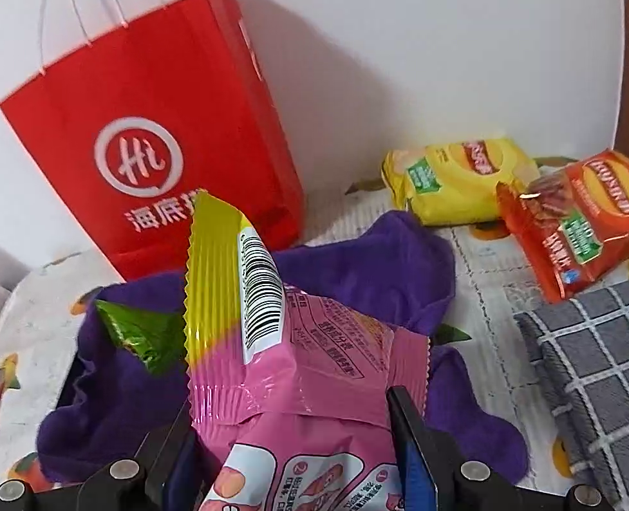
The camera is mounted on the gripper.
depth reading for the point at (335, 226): 44 cm
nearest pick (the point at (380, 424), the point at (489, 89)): The point at (380, 424)
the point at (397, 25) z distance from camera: 36 cm
